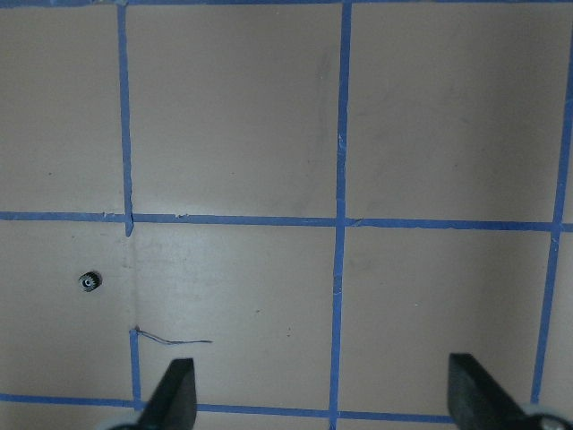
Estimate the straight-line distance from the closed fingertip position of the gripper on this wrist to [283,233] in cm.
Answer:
32.3

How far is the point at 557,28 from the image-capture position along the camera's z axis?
16.87 inches

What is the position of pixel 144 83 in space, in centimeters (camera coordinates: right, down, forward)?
(-15.9, -14.6, 46.2)

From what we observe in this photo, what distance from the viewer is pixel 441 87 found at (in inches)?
17.51

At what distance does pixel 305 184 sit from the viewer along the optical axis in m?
0.47

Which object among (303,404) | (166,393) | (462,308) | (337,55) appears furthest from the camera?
(303,404)

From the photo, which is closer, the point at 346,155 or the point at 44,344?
the point at 346,155

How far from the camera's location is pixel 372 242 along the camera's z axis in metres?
0.48

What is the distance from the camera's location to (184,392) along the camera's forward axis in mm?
131

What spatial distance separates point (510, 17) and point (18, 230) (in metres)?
0.60

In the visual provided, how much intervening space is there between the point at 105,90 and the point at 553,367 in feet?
2.00

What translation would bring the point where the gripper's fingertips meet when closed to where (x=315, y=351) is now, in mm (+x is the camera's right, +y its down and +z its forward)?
(21, 107, 341)

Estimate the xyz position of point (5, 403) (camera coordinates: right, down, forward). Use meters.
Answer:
(-0.370, 0.247, 0.540)

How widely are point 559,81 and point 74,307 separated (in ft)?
2.00

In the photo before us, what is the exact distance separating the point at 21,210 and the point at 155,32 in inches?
10.32

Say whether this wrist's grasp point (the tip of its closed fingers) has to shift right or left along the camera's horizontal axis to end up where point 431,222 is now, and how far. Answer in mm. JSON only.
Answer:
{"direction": "right", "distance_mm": 150}

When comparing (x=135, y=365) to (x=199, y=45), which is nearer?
(x=199, y=45)

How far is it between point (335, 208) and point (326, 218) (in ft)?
0.05

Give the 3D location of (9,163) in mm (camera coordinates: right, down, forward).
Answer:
(-327, -61, 486)

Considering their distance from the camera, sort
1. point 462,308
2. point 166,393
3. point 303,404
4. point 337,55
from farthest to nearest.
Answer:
point 303,404, point 462,308, point 337,55, point 166,393

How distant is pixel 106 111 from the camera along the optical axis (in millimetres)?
469

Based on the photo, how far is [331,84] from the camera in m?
0.45

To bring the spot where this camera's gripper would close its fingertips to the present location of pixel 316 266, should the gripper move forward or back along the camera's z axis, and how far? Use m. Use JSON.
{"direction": "forward", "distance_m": 0.324}

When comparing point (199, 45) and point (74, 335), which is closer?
point (199, 45)

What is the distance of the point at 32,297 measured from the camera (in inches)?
20.18

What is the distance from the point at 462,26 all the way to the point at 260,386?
1.536 ft

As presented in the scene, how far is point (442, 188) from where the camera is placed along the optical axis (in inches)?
18.18
